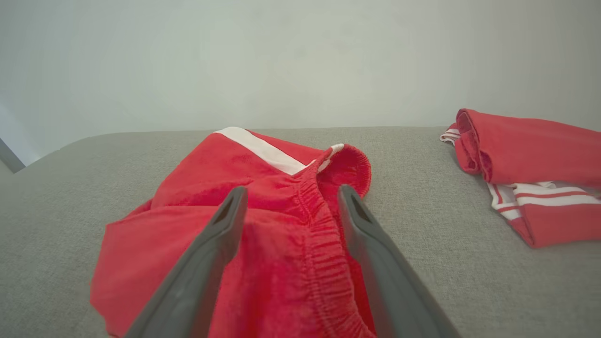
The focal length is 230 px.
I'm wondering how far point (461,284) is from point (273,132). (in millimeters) Approx. 339 millimeters
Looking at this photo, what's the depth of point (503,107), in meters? Approx. 0.440 meters
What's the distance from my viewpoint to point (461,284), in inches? Approx. 6.0 inches
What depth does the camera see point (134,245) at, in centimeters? Approx. 15.9 centimeters
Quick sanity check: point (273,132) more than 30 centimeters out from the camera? Yes
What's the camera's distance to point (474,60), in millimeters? Approx. 408 millimeters
